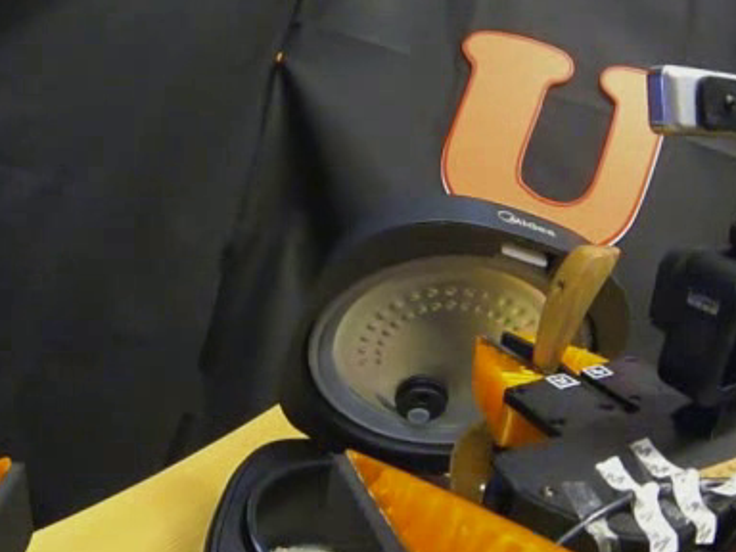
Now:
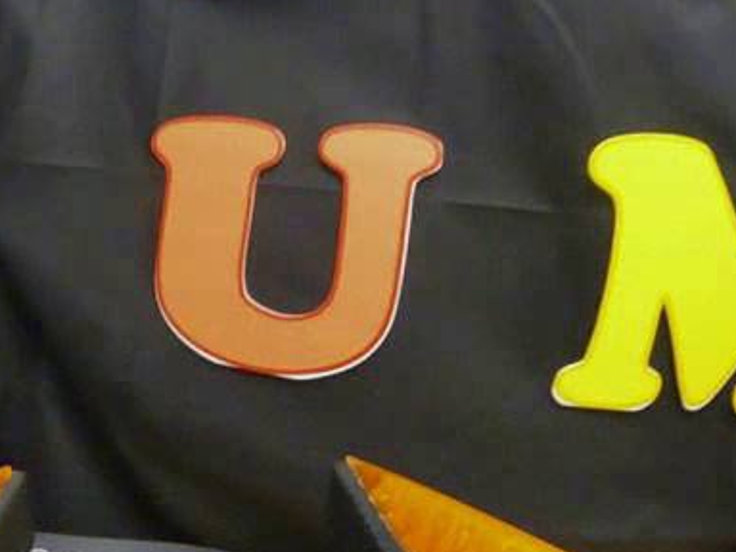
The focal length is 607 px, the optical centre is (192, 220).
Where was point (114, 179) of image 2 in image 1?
[419, 65]
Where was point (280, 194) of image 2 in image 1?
[563, 105]
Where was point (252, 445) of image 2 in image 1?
hidden
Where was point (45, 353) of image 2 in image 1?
[314, 205]
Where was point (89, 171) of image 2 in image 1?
[399, 55]
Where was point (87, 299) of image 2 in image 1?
[374, 162]
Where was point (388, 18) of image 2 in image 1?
out of view
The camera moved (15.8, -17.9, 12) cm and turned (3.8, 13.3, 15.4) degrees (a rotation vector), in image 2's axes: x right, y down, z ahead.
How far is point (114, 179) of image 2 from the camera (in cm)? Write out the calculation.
Same point in image 1: (419, 65)
Lens distortion: too large to triangulate
Depth by eye ≈ 70.5 cm
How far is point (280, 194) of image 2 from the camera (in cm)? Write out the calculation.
Same point in image 1: (563, 105)
Lens distortion: too large to triangulate
Depth by eye ≈ 62.0 cm
